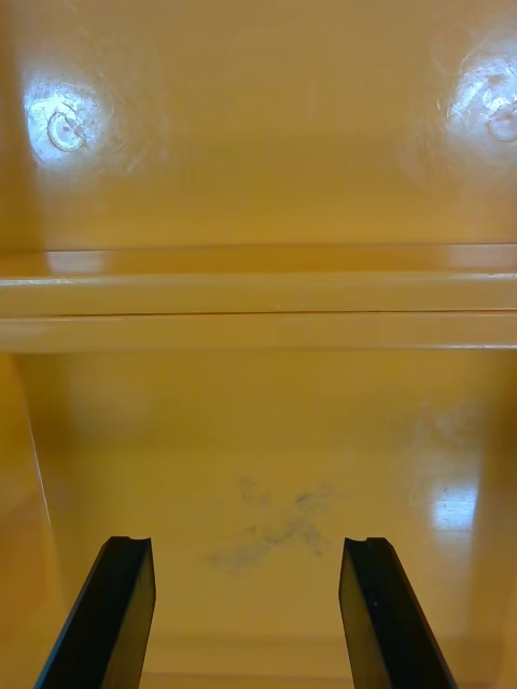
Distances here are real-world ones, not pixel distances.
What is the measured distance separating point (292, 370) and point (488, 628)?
0.227m

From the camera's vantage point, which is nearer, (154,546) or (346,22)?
(346,22)

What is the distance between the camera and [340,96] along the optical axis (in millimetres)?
191

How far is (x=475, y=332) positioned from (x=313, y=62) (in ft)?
0.448

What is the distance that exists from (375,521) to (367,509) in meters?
0.010

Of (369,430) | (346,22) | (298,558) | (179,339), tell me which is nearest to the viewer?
(179,339)

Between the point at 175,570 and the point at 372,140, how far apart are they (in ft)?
0.904

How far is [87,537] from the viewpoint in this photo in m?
0.270

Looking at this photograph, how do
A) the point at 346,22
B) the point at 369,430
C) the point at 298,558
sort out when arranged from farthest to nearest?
the point at 298,558
the point at 369,430
the point at 346,22

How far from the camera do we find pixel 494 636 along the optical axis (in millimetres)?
282

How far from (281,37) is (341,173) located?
64 millimetres

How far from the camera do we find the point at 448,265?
0.537 feet

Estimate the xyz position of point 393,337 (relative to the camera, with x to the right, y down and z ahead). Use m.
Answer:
(0.053, -0.002, 0.157)

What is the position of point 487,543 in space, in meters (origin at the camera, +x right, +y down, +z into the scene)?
(0.148, 0.123, 0.261)

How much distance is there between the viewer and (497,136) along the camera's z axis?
194mm

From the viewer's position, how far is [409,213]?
20.5cm

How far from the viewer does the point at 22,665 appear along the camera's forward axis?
24.2cm

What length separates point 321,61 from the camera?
18.8cm

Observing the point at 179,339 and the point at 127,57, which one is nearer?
the point at 179,339

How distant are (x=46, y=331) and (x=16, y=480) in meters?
0.125

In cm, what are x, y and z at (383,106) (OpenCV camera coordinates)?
(6.1, -10.8, 19.2)

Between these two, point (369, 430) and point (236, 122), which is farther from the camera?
point (369, 430)

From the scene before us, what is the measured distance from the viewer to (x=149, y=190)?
0.206 m
